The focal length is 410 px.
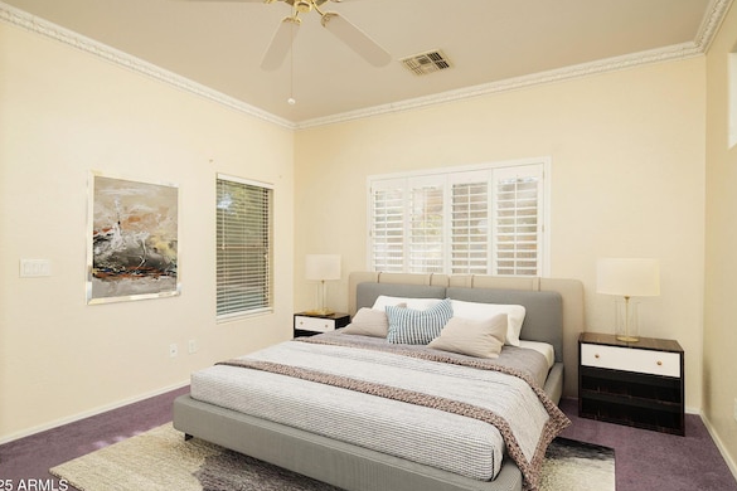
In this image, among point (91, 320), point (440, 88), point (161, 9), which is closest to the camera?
point (161, 9)

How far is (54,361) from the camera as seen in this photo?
321 centimetres

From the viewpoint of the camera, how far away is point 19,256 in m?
3.03

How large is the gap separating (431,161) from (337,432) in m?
3.10

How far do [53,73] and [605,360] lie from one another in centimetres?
482

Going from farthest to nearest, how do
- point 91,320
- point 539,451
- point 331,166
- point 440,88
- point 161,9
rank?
point 331,166
point 440,88
point 91,320
point 161,9
point 539,451

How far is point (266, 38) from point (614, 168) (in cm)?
316

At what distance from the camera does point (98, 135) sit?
137 inches

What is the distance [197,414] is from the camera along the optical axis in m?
2.70

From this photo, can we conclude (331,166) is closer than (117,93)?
No

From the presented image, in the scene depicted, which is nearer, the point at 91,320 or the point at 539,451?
the point at 539,451

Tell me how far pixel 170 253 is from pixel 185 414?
178 cm

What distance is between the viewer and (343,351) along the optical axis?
317cm

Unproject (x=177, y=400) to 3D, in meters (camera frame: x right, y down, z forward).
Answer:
(-1.29, 1.05, 2.82)

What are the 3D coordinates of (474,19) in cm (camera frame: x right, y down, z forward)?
(77, -164, 295)

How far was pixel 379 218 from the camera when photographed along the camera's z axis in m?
4.82

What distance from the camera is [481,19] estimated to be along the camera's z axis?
9.66 feet

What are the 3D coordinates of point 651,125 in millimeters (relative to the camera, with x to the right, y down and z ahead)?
(2431, -1032, 3445)

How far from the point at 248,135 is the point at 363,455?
3896mm

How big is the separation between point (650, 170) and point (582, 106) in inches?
32.5

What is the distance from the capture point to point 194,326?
168 inches

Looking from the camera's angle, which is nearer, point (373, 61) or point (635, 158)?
point (373, 61)

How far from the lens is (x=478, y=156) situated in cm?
421
